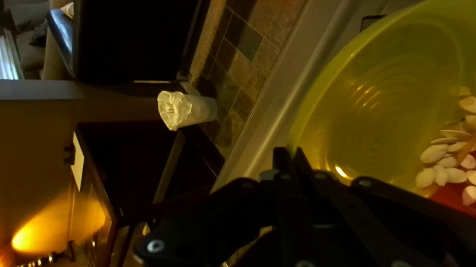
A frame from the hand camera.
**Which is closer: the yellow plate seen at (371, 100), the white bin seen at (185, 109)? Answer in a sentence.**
Looking at the yellow plate seen at (371, 100) and the white bin seen at (185, 109), what sits nearer the lens is the yellow plate.

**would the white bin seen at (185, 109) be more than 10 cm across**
yes

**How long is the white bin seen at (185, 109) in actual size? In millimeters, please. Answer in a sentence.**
The length of the white bin seen at (185, 109) is about 382 mm.

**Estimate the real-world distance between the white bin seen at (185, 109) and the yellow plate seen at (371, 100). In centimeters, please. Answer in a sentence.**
The white bin seen at (185, 109) and the yellow plate seen at (371, 100) sit about 153 cm from each other.

